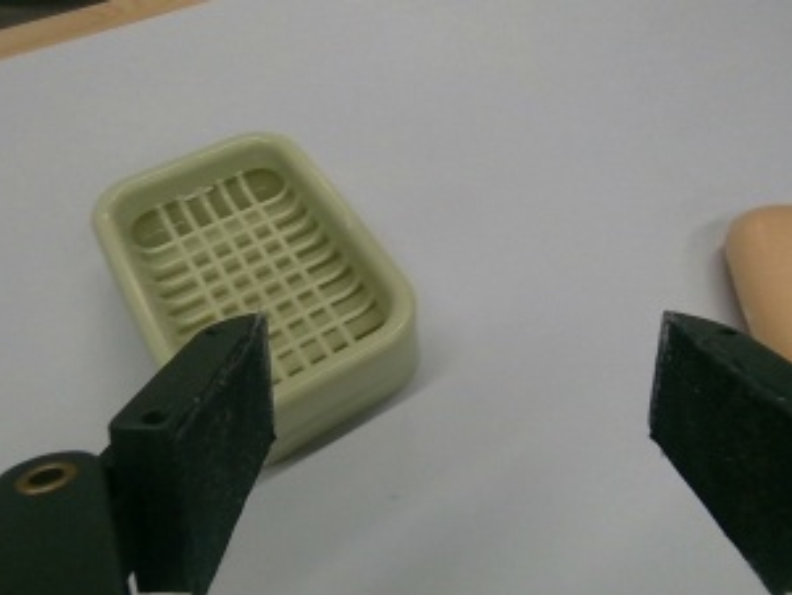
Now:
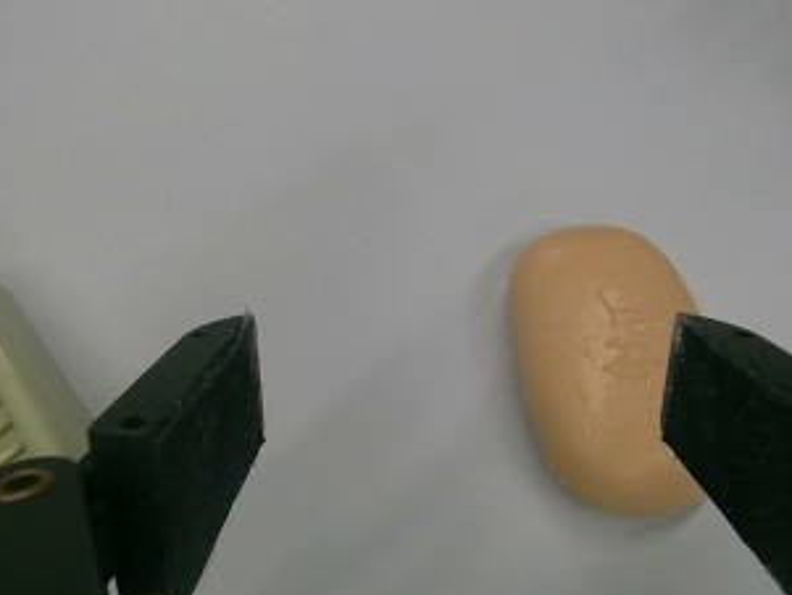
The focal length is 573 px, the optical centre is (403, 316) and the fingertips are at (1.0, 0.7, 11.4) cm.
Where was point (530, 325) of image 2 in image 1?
[754, 263]
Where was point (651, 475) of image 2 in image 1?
out of view
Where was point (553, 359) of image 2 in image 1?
[779, 286]
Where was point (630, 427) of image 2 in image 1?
out of view
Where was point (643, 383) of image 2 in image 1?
out of view
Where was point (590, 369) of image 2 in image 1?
out of view
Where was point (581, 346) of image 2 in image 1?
out of view
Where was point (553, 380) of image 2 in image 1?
[780, 301]
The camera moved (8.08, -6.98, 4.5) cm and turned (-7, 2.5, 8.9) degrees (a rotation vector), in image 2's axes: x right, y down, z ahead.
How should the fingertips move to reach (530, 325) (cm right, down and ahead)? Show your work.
Same point in image 1: (754, 263)
Lens distortion: small
Without the rotation = (754, 263) rotated by (7, -2.5, -8.9) degrees = (711, 142)
Parallax in y = 142 - 325 = -183 px
Pixels from centre = 142 - 316 = -174 px
Depth = (focal length * move down - pixels from centre * move ahead) / parallax = (573 * (-6.98) - (-174) * 4.5) / (-183) = (-3999.54 - (-783)) / (-183) = -3216.54 / (-183) = 17.6 cm
Right of the camera = (x - centre x) * depth / focal length = (530 - 403) * 17.6 / 573 = 3.9 cm
Down from the camera = (y - centre y) * depth / focal length = (325 - 316) * 17.6 / 573 = 0.3 cm
Offset = (right, down, depth) - fingertips = (3.9, 0.3, 17.6) - (1.0, 0.7, 11.4) = (2.9, -0.4, 6.2) cm
Between the fingers? no
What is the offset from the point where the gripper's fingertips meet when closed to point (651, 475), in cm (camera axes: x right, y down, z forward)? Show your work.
Same point in image 1: out of view, so can't triangulate
Depth ≈ 15.3 cm
Right of the camera = (x - centre x) * depth / focal length = (651 - 403) * 15.3 / 573 = 6.6 cm
Down from the camera = (y - centre y) * depth / focal length = (475 - 316) * 15.3 / 573 = 4.2 cm
Offset = (right, down, depth) - fingertips = (6.6, 4.2, 15.3) - (1.0, 0.7, 11.4) = (5.6, 3.5, 3.9) cm
Between the fingers? no
